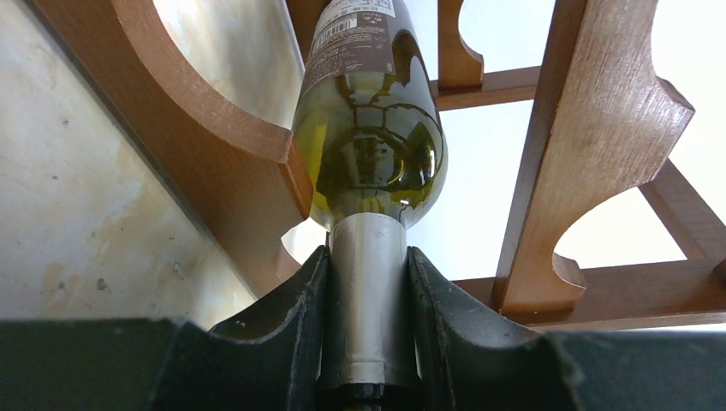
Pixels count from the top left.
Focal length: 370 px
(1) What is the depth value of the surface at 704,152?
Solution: 51.1 centimeters
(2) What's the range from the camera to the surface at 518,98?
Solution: 30.7 centimeters
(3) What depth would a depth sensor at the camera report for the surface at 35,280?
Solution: 7.3 centimeters
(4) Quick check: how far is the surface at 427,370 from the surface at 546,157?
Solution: 6.9 centimeters
